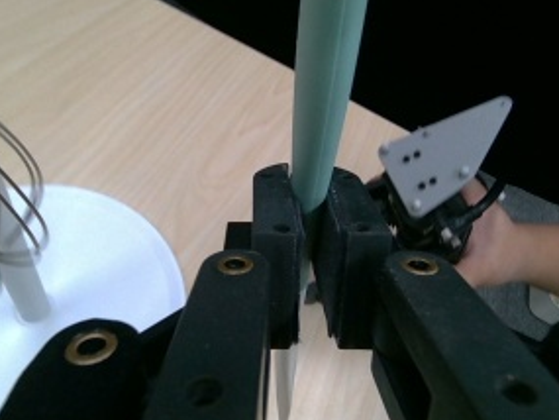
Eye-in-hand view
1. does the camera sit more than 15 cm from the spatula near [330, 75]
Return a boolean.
false
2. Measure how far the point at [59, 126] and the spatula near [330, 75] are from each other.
38.7 cm
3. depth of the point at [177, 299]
32.6 cm
